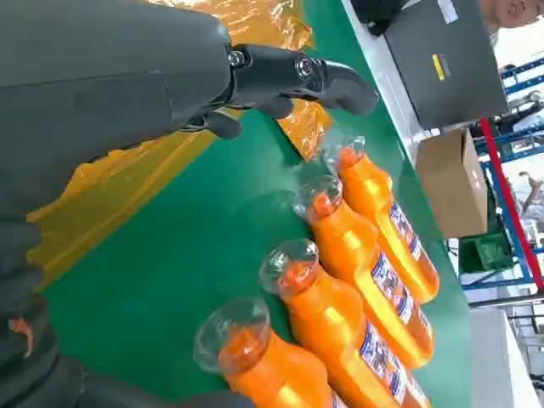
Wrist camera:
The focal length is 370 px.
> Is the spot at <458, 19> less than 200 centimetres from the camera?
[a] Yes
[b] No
a
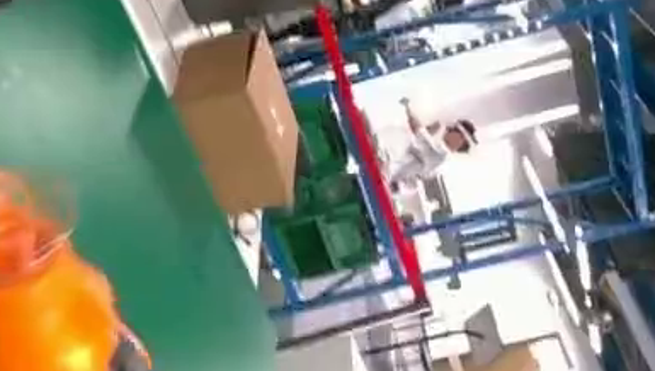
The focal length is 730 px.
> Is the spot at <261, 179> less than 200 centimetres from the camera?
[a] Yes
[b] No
a
